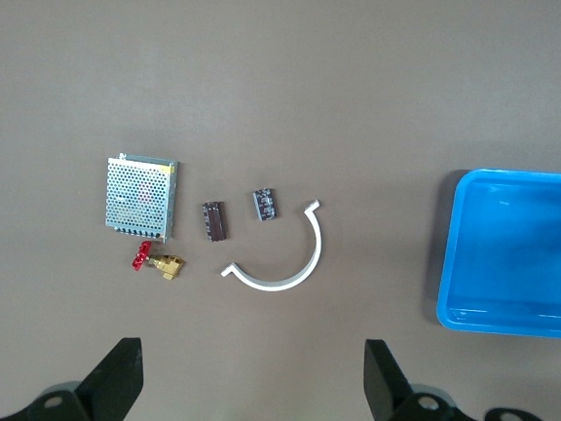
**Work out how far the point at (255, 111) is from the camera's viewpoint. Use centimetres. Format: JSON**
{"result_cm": 59.4}

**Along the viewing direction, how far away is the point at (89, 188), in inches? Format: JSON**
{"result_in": 24.7}

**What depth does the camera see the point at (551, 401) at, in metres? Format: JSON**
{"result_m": 0.666}

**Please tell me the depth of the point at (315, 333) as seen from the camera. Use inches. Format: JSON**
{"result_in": 25.9}

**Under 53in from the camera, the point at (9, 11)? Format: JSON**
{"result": true}

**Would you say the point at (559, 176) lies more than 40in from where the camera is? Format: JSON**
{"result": false}

